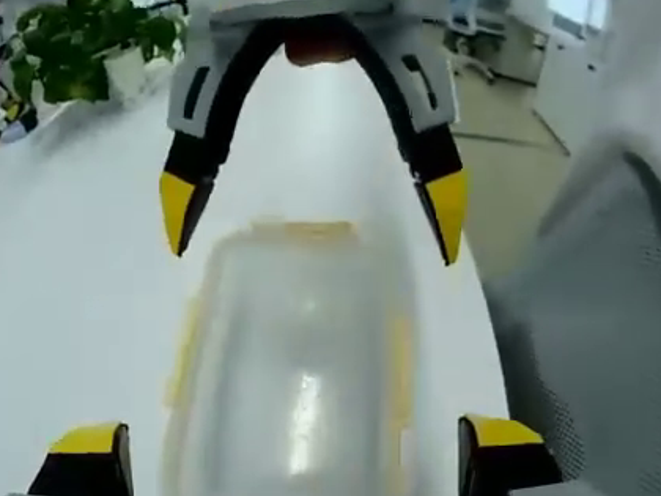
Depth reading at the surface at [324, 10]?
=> 0.107 m
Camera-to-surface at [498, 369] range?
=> 0.224 m
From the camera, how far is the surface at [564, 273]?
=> 0.212 m
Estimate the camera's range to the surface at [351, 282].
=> 0.273 m
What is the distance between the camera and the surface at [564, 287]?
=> 0.212 m
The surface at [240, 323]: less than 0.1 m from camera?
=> No
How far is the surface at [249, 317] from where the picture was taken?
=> 0.248 m
